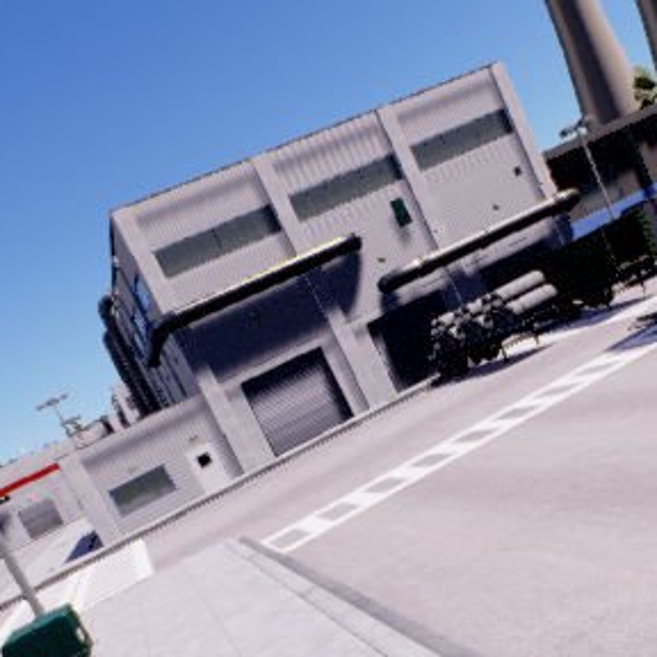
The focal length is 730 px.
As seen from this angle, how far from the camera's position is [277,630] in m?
9.65

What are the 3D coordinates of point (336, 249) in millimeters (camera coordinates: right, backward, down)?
(504, -41212, -3926)

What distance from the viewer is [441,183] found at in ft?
148

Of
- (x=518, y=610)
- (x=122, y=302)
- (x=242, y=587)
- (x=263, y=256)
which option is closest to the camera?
(x=518, y=610)

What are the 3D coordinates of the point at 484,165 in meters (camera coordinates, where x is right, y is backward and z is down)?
(9.40, -46.01, -9.27)

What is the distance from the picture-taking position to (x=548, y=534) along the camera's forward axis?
30.3 feet

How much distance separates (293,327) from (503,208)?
49.6 ft

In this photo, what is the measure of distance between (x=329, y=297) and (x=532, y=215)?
13179 millimetres

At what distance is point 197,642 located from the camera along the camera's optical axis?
431 inches

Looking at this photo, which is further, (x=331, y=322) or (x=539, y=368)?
(x=331, y=322)

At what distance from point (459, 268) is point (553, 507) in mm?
34661

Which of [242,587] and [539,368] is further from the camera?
[539,368]

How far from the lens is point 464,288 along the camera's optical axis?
44.0 m

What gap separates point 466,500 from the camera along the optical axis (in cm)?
1290

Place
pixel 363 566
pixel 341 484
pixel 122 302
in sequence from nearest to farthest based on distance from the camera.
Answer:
1. pixel 363 566
2. pixel 341 484
3. pixel 122 302

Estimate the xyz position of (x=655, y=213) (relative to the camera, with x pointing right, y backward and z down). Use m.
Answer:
(17.60, -40.57, -5.85)

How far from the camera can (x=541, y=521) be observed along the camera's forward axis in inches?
389

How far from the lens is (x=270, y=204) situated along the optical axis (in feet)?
138

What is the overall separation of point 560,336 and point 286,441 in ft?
50.7

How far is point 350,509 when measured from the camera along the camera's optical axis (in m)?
17.1

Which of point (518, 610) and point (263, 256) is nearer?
point (518, 610)

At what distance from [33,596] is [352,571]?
7.32 m

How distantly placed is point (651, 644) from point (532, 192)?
43.5 metres
